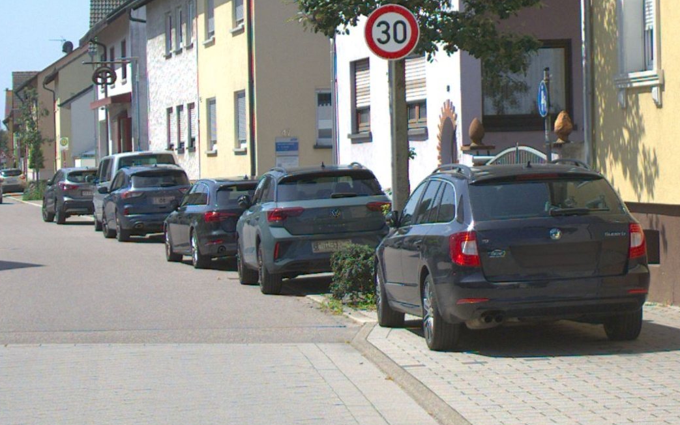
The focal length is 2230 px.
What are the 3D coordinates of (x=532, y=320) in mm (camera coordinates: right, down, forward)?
(1499, 834, 17459)

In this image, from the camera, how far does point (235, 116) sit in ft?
187

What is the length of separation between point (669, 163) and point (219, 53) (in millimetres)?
36330

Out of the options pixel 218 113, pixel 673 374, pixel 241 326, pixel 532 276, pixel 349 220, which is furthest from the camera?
pixel 218 113

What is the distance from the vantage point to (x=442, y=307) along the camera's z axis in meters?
18.6

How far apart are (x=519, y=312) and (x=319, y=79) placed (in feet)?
105

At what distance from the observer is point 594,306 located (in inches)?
681

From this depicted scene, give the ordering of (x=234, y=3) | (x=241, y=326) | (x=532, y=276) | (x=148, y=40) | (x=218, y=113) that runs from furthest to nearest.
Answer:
(x=148, y=40), (x=218, y=113), (x=234, y=3), (x=241, y=326), (x=532, y=276)

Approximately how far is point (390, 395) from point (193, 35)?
1884 inches

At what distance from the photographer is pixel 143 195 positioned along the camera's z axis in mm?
48508

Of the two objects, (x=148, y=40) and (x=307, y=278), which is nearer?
(x=307, y=278)

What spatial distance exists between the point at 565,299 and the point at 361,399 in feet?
8.72

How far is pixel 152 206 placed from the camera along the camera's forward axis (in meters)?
48.3

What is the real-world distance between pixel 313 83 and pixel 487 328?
1233 inches

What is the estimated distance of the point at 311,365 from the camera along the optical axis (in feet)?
58.5

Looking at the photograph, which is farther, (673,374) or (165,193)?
(165,193)

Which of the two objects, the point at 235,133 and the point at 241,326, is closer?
the point at 241,326

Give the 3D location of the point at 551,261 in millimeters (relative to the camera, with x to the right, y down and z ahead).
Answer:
(1649, 378, 17470)

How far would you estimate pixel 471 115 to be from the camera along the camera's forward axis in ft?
102

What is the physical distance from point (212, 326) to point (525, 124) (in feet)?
36.5

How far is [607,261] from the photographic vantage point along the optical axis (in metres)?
17.3

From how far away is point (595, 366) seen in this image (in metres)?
16.7

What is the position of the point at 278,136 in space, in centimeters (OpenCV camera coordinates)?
(-134, -166, 4891)
